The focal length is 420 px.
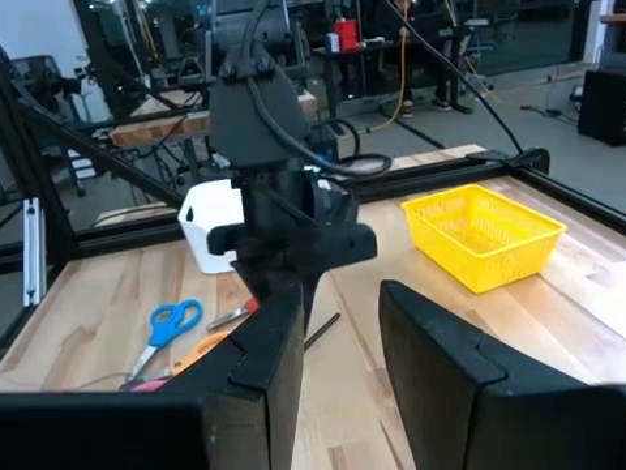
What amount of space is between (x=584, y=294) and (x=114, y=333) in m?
0.497

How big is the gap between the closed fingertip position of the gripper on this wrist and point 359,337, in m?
0.318

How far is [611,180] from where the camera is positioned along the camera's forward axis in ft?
8.436

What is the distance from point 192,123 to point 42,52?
2.519 meters

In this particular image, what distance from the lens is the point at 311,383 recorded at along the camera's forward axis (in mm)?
371

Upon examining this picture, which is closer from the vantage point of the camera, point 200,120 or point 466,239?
point 466,239

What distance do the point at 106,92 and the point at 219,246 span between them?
1630mm

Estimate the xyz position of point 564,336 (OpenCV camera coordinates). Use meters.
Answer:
(0.225, 0.090, 0.381)

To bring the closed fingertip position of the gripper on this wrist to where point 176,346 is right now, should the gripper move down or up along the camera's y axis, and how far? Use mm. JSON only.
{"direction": "down", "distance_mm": 96}

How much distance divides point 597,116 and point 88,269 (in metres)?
3.584

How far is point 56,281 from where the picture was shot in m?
0.591

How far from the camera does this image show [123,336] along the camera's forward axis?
0.461m

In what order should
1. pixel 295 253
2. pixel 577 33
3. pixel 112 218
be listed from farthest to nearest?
1. pixel 577 33
2. pixel 112 218
3. pixel 295 253

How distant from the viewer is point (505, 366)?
0.066m

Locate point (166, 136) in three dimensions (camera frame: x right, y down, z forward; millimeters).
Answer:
(-546, -367, 1573)

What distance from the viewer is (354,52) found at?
3597 millimetres

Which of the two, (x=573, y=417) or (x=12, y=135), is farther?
(x=12, y=135)

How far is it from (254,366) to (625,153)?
3617 mm

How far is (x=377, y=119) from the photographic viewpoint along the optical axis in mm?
4197

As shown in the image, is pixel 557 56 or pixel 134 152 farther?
pixel 557 56

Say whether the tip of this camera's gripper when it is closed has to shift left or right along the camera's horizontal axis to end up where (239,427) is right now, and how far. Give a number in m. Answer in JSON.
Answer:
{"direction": "left", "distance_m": 0.017}

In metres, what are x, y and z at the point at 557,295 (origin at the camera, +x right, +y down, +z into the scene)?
(0.247, 0.061, 0.430)

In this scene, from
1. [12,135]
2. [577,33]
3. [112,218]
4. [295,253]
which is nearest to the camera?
[295,253]

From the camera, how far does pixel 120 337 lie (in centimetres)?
46.0

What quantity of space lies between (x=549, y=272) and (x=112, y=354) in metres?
0.473

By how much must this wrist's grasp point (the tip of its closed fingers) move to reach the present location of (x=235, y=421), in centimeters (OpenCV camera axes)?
(-1.7, 0.2, -6.6)

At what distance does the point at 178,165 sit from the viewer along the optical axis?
205.0cm
